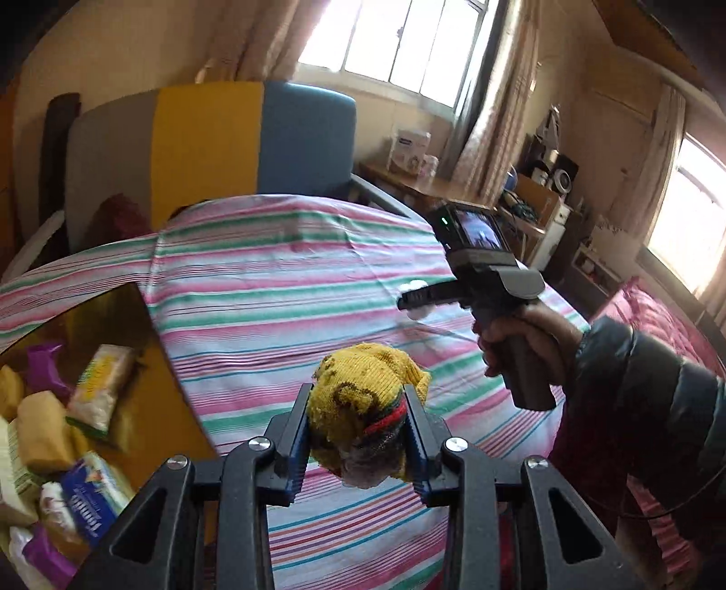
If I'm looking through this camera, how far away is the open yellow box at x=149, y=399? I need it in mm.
The open yellow box at x=149, y=399 appears at a camera distance of 198 mm.
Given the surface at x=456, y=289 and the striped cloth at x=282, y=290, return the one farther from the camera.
Depth comparison of the surface at x=456, y=289 and the striped cloth at x=282, y=290: the farther is the striped cloth at x=282, y=290.
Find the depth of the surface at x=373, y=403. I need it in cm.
The distance from the camera to the surface at x=373, y=403 is 9.1 cm.
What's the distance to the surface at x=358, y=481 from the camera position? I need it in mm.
The surface at x=358, y=481 sits 100 mm from the camera.
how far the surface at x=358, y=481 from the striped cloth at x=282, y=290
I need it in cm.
The distance separating the surface at x=358, y=481 and the striped cloth at x=282, y=290 is roughly 30.7 cm.
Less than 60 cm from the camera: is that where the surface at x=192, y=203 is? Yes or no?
No
